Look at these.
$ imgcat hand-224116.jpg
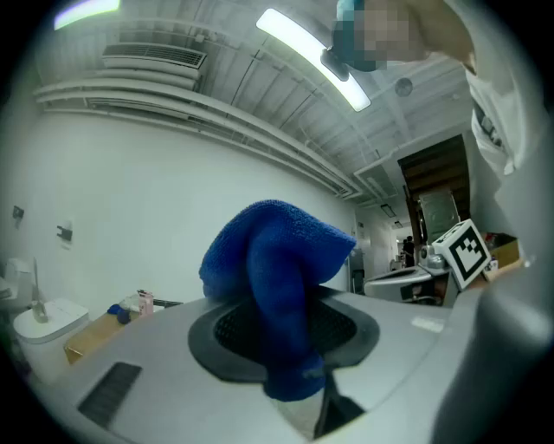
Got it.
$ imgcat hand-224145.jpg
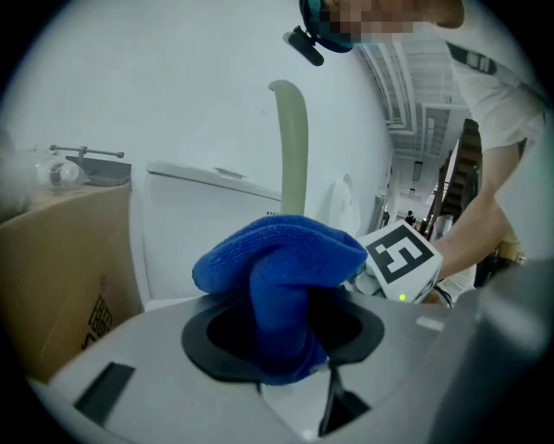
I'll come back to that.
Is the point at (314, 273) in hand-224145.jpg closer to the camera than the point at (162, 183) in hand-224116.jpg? yes
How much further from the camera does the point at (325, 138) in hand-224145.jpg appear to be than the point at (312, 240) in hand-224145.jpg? 65 cm
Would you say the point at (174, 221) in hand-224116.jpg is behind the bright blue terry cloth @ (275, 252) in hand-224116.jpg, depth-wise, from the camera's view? yes
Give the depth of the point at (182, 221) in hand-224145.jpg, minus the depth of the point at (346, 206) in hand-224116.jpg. -262 cm
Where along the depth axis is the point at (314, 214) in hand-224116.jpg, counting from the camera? 213 cm
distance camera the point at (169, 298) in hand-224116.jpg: 85 cm
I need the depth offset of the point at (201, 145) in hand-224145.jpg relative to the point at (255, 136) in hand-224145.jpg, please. -11 cm
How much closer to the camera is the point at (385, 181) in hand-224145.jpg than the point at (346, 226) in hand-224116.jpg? 64 cm
